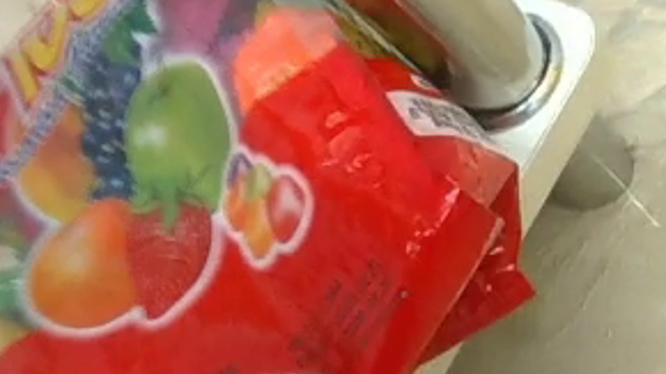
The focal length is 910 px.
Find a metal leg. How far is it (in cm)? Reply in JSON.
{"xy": [595, 177], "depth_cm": 25.3}
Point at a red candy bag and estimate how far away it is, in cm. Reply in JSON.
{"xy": [203, 223], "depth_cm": 19.1}
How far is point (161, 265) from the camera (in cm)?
19.9
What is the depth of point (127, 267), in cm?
20.5
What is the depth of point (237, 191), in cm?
18.4
